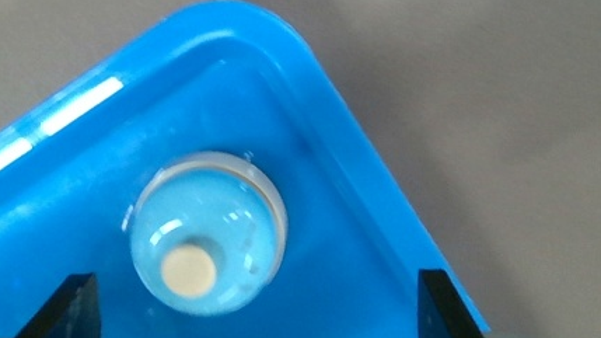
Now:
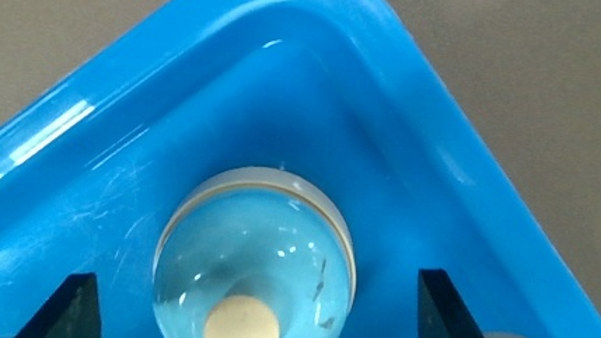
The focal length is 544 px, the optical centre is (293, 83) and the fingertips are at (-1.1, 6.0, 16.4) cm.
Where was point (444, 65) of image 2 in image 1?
[350, 80]
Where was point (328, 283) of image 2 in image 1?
[255, 241]
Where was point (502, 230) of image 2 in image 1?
[384, 213]
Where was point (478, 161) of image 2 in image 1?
[369, 163]
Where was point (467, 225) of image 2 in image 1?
[360, 206]
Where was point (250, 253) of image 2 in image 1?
[199, 216]
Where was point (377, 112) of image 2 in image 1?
[299, 118]
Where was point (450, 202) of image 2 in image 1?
[349, 190]
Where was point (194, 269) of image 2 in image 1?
[159, 227]
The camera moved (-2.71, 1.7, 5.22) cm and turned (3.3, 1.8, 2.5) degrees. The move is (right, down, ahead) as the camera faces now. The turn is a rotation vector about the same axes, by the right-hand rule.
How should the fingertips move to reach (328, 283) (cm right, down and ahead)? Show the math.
Same point in image 1: (255, 241)
Lens distortion: small
Without the rotation = (255, 241) rotated by (-3.3, -1.8, -2.5) degrees = (245, 278)
Shift in x = 245 - 328 = -83 px
Pixels from centre = 245 - 293 = -48 px
Depth = (focal length * move right - pixels from centre * move ahead) / shift = (544 * (-2.71) - (-48) * 5.22) / (-83) = (-1474.24 - (-250.56)) / (-83) = -1223.68 / (-83) = 14.7 cm
Right of the camera = (x - centre x) * depth / focal length = (328 - 293) * 14.7 / 544 = 0.9 cm
Down from the camera = (y - centre y) * depth / focal length = (283 - 83) * 14.7 / 544 = 5.4 cm
From the fingertips = (right, down, depth) - fingertips = (0.9, 5.4, 14.7) - (-1.1, 6.0, 16.4) = (2.0, -0.6, -1.7) cm
Between the fingers? maybe
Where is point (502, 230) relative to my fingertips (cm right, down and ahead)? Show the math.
Same point in image 1: (384, 213)
Lens distortion: small
Without the rotation = (384, 213) rotated by (-3.3, -1.8, -2.5) degrees = (374, 242)
Shift in x = 374 - 502 = -128 px
Pixels from centre = 374 - 293 = 81 px
Depth = (focal length * move right - pixels from centre * move ahead) / shift = (544 * (-2.71) - 81 * 5.22) / (-128) = (-1474.24 - 422.82) / (-128) = -1897.06 / (-128) = 14.8 cm
Right of the camera = (x - centre x) * depth / focal length = (502 - 293) * 14.8 / 544 = 5.7 cm
Down from the camera = (y - centre y) * depth / focal length = (230 - 83) * 14.8 / 544 = 4.0 cm
From the fingertips = (right, down, depth) - fingertips = (5.7, 4.0, 14.8) - (-1.1, 6.0, 16.4) = (6.8, -2.0, -1.6) cm
Between the fingers? no
